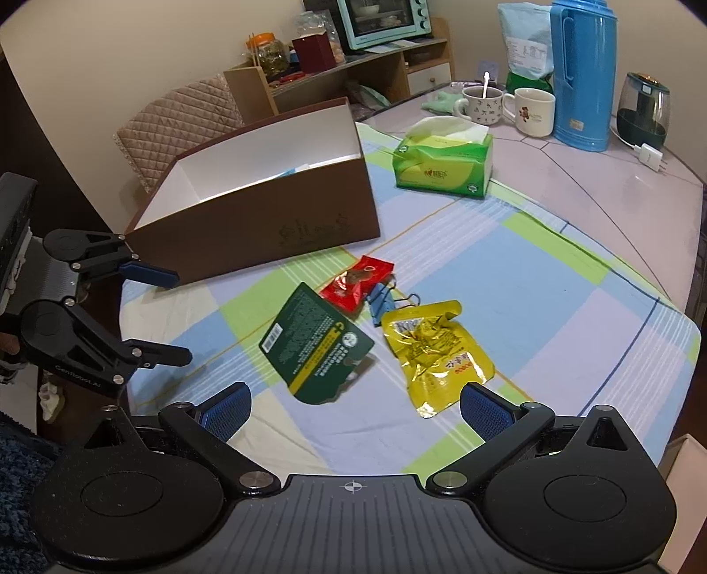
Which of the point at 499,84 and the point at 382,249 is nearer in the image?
the point at 382,249

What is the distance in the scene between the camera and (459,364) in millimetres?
289

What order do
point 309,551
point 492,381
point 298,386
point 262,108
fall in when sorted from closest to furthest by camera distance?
point 309,551 < point 492,381 < point 298,386 < point 262,108

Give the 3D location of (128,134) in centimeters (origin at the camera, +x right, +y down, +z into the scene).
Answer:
(-72.7, -55.2, 77.4)

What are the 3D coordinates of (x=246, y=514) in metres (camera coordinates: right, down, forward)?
(-0.017, 0.034, 0.044)

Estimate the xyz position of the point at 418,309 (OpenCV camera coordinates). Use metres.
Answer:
(0.063, 0.004, 0.317)

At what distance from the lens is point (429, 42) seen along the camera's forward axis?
103.6 cm

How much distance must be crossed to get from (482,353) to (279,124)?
0.484m

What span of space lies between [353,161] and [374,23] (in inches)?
46.21

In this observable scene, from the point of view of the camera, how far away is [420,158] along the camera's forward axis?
1.365ft

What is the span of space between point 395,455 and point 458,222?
0.293 m

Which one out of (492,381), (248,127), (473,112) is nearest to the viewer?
(492,381)

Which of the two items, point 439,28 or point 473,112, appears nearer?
point 473,112

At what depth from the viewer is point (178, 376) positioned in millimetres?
355

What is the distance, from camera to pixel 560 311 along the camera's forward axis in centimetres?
29.7

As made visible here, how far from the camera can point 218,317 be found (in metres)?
0.397

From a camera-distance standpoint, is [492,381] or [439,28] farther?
[439,28]

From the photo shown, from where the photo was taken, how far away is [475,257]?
0.364 m

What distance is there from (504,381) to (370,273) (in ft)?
0.601

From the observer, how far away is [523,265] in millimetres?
341

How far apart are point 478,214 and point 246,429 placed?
38.0 centimetres

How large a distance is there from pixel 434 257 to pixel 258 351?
228 mm

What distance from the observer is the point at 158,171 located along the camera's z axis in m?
0.902
